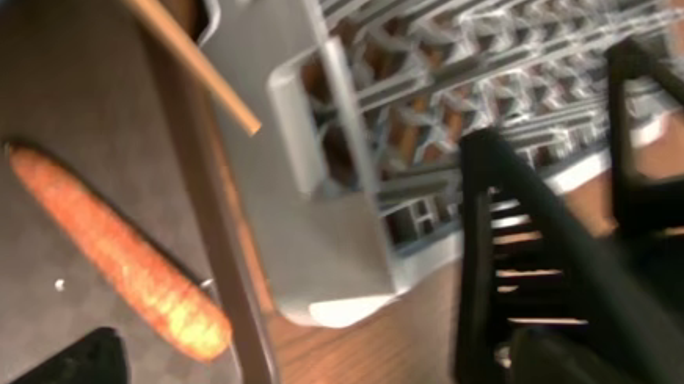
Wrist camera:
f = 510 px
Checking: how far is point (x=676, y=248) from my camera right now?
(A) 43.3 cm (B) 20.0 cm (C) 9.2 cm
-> (B)
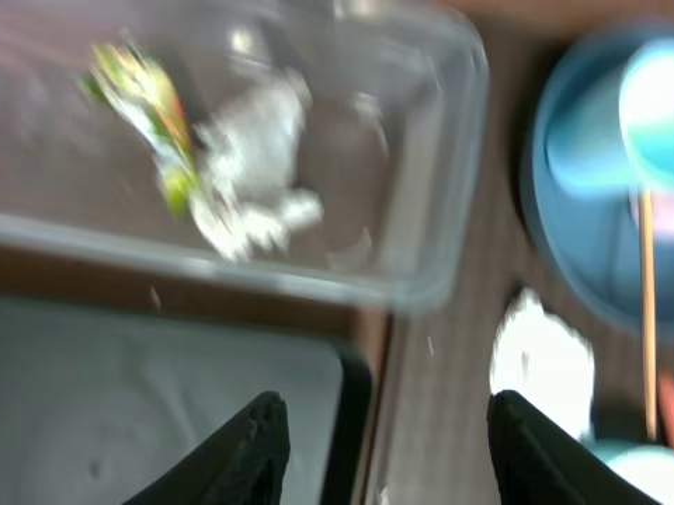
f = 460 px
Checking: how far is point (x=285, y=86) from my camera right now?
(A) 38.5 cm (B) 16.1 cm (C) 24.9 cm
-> (C)
